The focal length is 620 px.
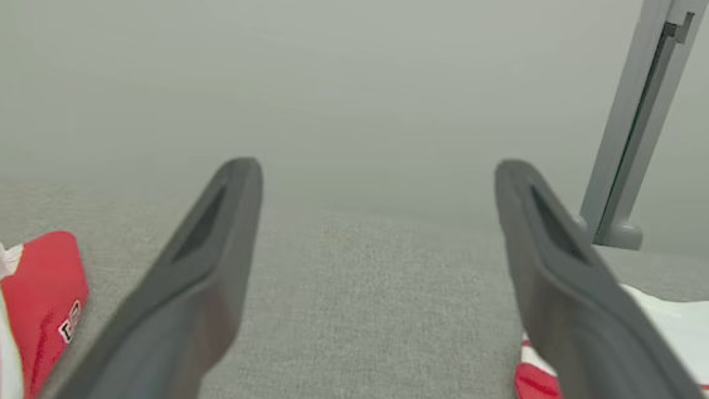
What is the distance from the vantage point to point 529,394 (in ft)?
0.965

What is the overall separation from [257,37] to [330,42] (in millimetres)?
84

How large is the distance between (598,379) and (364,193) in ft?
2.332

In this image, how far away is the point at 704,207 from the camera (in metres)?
0.741

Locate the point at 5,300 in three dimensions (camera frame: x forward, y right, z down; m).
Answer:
(0.307, -0.164, 0.047)

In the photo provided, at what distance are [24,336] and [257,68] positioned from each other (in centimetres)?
47.9

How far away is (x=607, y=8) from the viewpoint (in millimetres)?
637

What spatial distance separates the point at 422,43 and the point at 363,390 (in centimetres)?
46.6

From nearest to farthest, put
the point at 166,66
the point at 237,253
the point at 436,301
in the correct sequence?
the point at 237,253, the point at 436,301, the point at 166,66

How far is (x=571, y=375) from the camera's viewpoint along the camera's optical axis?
0.246 feet

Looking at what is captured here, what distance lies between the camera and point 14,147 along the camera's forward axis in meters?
0.807

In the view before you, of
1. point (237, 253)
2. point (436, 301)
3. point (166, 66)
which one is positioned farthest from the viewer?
point (166, 66)

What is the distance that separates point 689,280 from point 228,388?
12.35 inches

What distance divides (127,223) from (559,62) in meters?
0.484

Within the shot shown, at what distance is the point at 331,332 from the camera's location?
33.8 cm

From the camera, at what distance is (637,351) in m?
0.070

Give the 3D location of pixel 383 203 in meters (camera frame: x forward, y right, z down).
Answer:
(0.780, 0.037, 0.005)

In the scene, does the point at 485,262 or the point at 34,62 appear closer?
the point at 485,262

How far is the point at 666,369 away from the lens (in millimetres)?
68

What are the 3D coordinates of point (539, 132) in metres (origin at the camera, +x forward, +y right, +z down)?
(0.716, 0.220, -0.078)

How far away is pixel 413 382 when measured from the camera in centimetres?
31.0

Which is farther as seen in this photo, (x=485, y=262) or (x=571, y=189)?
(x=571, y=189)
